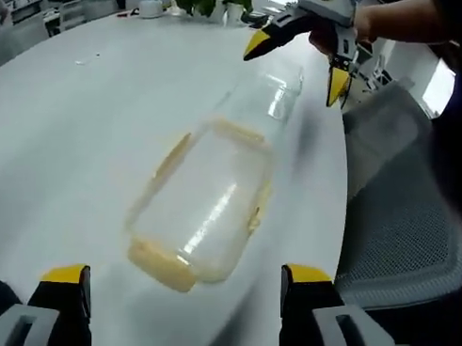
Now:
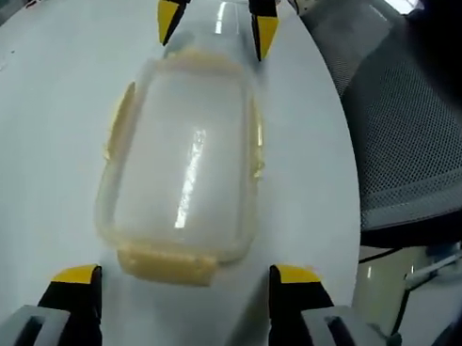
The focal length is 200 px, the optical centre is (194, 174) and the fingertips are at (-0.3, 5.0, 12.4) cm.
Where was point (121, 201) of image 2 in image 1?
[149, 210]
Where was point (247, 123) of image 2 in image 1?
[260, 191]
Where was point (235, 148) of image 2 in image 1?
[245, 205]
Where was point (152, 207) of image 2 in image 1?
[170, 226]
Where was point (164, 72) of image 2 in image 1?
[215, 131]
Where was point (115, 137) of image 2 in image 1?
[164, 166]
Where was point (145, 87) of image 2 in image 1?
[198, 137]
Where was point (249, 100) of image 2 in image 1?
[267, 175]
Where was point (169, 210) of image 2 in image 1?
[182, 230]
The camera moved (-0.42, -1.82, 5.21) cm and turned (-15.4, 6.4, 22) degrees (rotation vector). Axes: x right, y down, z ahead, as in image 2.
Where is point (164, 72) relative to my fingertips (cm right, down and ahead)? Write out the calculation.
In image 1: (215, 131)
Lens distortion: too large to triangulate
Depth ≈ 18.4 cm
Right of the camera ≈ -3.1 cm
Down from the camera ≈ -10.4 cm
From the fingertips = (right, down, depth) - fingertips = (-3.1, -10.4, 18.4) - (-0.3, 5.0, 12.4) = (-2.8, -15.4, 6.0) cm
Between the fingers? no
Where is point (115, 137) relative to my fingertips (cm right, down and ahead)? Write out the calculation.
In image 1: (164, 166)
Lens distortion: too large to triangulate
Depth ≈ 15.7 cm
Right of the camera ≈ -6.7 cm
Down from the camera ≈ -3.1 cm
From the fingertips = (right, down, depth) - fingertips = (-6.7, -3.1, 15.7) - (-0.3, 5.0, 12.4) = (-6.4, -8.1, 3.3) cm
Between the fingers? no
